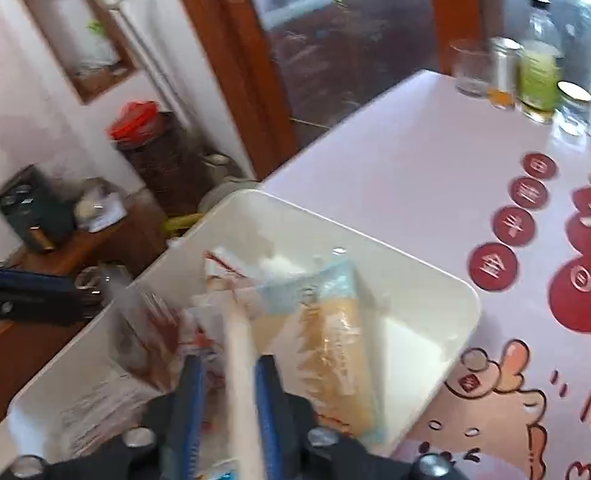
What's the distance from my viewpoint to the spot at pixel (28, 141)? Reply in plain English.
Looking through the camera, the spot at pixel (28, 141) is about 1.157m away.

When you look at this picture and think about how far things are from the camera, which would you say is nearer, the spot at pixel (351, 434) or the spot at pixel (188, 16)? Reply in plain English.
Comparing the spot at pixel (351, 434) with the spot at pixel (188, 16), the nearer to the camera is the spot at pixel (351, 434).

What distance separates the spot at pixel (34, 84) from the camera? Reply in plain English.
The depth of the spot at pixel (34, 84) is 1.077m.

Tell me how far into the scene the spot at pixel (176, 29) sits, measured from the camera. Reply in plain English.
The distance from the camera to the spot at pixel (176, 29) comes out to 1.102m.

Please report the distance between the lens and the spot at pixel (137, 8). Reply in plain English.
In this image, the depth of the spot at pixel (137, 8) is roughly 1.104m.

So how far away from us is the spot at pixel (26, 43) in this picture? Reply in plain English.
The depth of the spot at pixel (26, 43) is 0.945m.

